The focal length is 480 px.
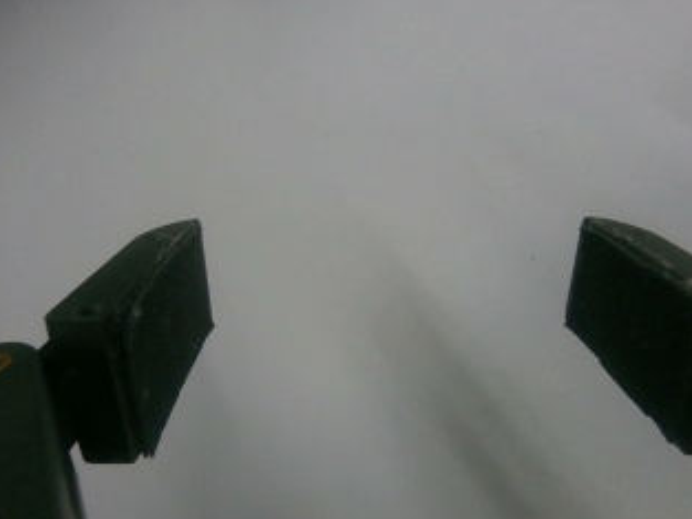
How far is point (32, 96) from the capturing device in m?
0.27

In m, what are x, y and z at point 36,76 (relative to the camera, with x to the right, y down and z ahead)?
(-0.177, -0.105, 0.277)

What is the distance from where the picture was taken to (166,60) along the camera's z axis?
0.862 ft

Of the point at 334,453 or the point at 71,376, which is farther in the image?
the point at 334,453

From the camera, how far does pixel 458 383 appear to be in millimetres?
149

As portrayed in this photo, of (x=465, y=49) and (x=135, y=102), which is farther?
(x=135, y=102)

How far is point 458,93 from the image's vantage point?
0.21 metres

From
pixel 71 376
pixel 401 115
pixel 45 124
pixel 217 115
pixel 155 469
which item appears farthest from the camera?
pixel 45 124

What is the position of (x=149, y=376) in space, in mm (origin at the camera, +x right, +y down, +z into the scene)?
(-31, 18, 75)

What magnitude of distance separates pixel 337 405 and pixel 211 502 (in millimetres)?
47

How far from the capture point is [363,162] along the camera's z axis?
0.664ft

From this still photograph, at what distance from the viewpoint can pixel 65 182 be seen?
228 millimetres

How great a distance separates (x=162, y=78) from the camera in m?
0.26

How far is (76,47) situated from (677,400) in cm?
33.3

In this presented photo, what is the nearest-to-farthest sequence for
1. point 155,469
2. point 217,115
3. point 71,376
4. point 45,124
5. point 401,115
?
point 71,376 → point 155,469 → point 401,115 → point 217,115 → point 45,124

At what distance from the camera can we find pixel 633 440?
5.21 inches

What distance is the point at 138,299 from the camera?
0.237ft

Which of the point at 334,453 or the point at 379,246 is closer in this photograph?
the point at 334,453

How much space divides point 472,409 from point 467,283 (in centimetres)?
4.3

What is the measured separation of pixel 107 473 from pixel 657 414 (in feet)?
0.51

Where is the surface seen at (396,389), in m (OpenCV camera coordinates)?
(0.016, 0.041, 0.152)

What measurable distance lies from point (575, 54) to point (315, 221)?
0.14m

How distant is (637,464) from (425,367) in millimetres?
64
